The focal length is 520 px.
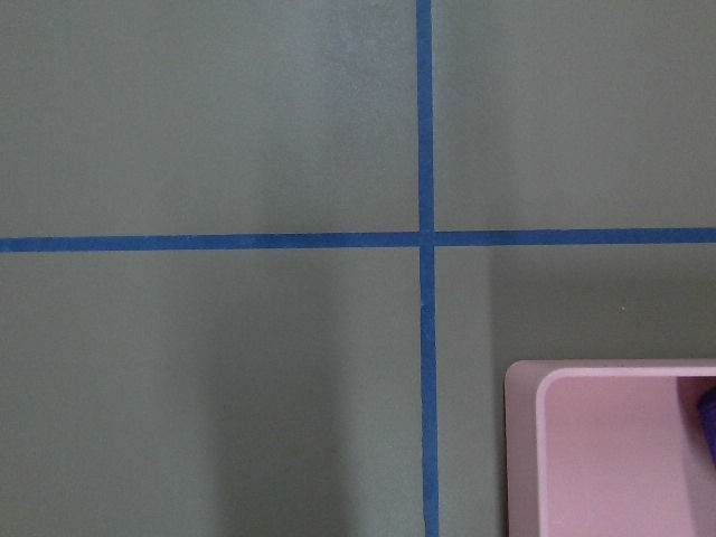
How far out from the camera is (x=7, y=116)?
36.5cm

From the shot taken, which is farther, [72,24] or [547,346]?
[72,24]

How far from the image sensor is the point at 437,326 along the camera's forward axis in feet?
1.128

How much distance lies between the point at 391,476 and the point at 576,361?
140mm

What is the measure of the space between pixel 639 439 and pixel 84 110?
43.4 centimetres

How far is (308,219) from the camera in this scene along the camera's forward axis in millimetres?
352

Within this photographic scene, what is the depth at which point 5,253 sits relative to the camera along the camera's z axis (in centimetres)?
36.0

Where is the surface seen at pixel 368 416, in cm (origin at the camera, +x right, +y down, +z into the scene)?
(0.6, 9.9, 34.3)

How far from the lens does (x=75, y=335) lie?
13.96 inches

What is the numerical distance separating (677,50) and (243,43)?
295mm

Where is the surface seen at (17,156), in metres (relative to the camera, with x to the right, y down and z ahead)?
(-0.241, -0.078, 0.363)

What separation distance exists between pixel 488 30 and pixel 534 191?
0.377 ft

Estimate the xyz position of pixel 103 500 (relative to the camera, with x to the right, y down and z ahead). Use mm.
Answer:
(-172, 157, 347)

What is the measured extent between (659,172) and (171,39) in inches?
13.58

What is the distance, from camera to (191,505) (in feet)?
1.129

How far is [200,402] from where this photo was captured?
0.348m

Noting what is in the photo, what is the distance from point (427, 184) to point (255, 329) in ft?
0.500

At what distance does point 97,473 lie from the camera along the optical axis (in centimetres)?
34.8

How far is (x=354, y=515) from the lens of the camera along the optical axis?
340mm
